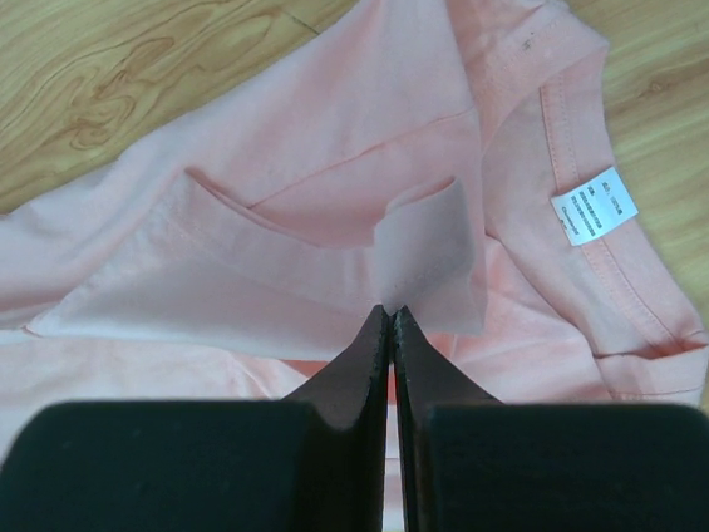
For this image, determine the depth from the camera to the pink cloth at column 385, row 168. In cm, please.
23.0 centimetres or so.
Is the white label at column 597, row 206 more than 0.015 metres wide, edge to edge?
yes
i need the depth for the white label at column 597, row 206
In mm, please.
Its depth is about 224 millimetres.
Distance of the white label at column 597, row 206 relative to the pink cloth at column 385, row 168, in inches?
My estimate is 3.9 inches.
